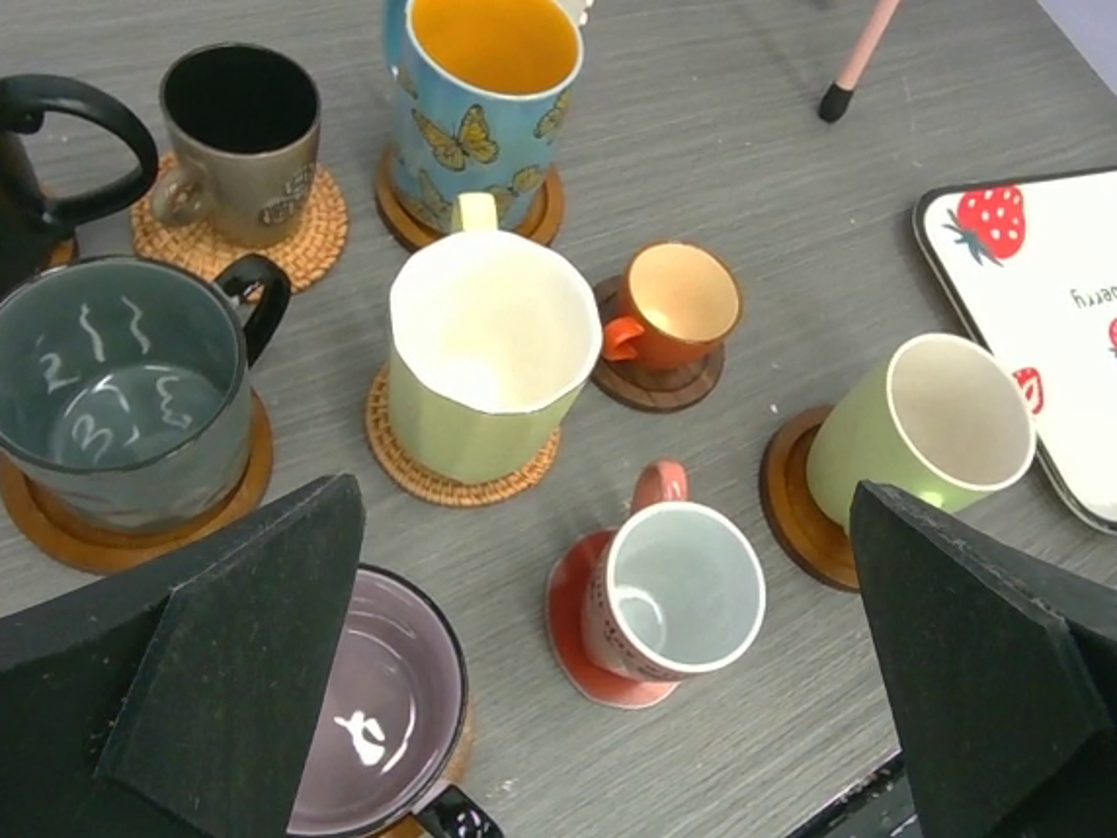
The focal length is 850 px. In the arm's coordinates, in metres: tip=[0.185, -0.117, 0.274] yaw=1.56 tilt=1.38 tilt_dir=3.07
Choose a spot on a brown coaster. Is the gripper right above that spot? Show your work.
Brown coaster: pixel (81, 544)
Going straight down, the gripper lands at: (468, 666)
Gap right in the picture ≈ -0.156 m
Gap up in the picture ≈ 0.056 m
Picture right, in the arm's axes = (cos(yaw), sin(yaw)) = (cos(1.56), sin(1.56)) = (0.011, 1.000)
Picture up, in the arm's axes = (-sin(yaw), cos(yaw)) = (-1.000, 0.011)
Move = gap right × picture right + gap up × picture up = -0.156 × (0.011, 1.000) + 0.056 × (-1.000, 0.011) = (-0.058, -0.155) m
Goal = tip + move = (0.185, -0.117) + (-0.058, -0.155) = (0.127, -0.272) m
Length of the move = √((-0.058)² + (-0.155)²) = 0.165 m
Lined up (within 0.02 m)? 0.165 ≥ 0.02, so no
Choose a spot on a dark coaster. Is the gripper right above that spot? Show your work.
Dark coaster: pixel (657, 391)
Going straight down, the gripper lands at: (468, 666)
Gap right in the picture ≈ 0.102 m
Gap up in the picture ≈ 0.168 m
Picture right, in the arm's axes = (cos(yaw), sin(yaw)) = (cos(1.56), sin(1.56)) = (0.011, 1.000)
Picture up, in the arm's axes = (-sin(yaw), cos(yaw)) = (-1.000, 0.011)
Move = gap right × picture right + gap up × picture up = 0.102 × (0.011, 1.000) + 0.168 × (-1.000, 0.011) = (-0.167, 0.104) m
Goal = tip + move = (0.185, -0.117) + (-0.167, 0.104) = (0.018, -0.013) m
Length of the move = √((-0.167)² + 0.104²) = 0.197 m
Lined up (within 0.02 m)? 0.197 ≥ 0.02, so no
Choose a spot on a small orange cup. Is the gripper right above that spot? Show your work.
Small orange cup: pixel (672, 323)
Going straight down, the gripper lands at: (468, 666)
Gap right in the picture ≈ 0.093 m
Gap up in the picture ≈ 0.178 m
Picture right, in the arm's axes = (cos(yaw), sin(yaw)) = (cos(1.56), sin(1.56)) = (0.011, 1.000)
Picture up, in the arm's axes = (-sin(yaw), cos(yaw)) = (-1.000, 0.011)
Move = gap right × picture right + gap up × picture up = 0.093 × (0.011, 1.000) + 0.178 × (-1.000, 0.011) = (-0.177, 0.095) m
Goal = tip + move = (0.185, -0.117) + (-0.177, 0.095) = (0.008, -0.022) m
Length of the move = √((-0.177)² + 0.095²) = 0.201 m
Lined up (within 0.02 m)? 0.201 ≥ 0.02, so no
